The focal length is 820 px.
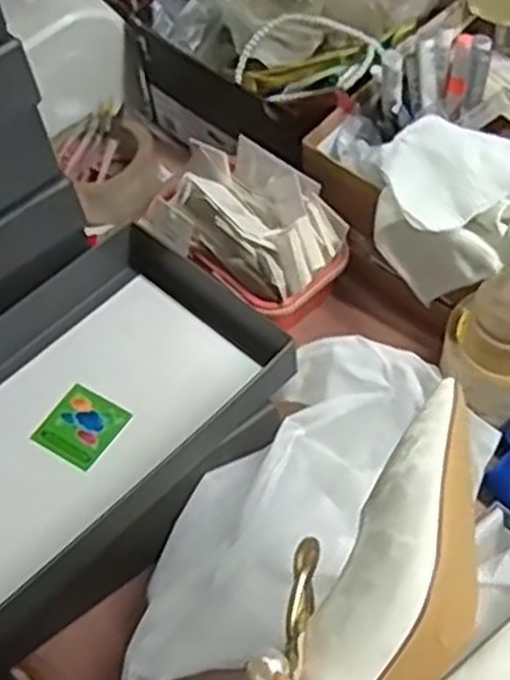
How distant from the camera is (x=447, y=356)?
1.976 ft

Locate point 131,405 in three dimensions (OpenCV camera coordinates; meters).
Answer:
(-0.084, 0.046, 0.561)

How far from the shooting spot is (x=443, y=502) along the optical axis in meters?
0.315

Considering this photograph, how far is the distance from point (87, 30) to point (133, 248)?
260 millimetres

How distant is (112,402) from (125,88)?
37.9 centimetres

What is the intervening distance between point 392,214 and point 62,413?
0.278 m

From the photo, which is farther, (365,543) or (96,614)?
(96,614)

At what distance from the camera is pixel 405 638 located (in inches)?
11.20

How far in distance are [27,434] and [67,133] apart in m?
0.354

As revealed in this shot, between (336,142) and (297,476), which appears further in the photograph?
(336,142)

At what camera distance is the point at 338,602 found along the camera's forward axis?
0.302 metres

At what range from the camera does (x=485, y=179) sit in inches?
22.57

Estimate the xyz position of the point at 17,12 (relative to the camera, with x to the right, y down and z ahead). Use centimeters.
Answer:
(-20.3, -27.7, 76.3)

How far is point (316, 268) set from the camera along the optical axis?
64.3 centimetres

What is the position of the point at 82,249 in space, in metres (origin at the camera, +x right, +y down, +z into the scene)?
(-0.120, -0.061, 0.596)

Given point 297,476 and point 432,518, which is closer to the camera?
point 432,518

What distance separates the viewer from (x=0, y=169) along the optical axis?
52.1 cm

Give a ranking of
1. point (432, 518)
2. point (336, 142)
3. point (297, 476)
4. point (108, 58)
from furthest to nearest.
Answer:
point (108, 58)
point (336, 142)
point (297, 476)
point (432, 518)

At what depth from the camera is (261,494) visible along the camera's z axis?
51.7 centimetres

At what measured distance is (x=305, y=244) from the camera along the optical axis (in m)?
0.643

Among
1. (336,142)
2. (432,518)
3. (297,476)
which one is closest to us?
(432,518)

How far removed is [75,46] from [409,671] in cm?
64.4

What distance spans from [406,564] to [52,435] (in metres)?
0.321
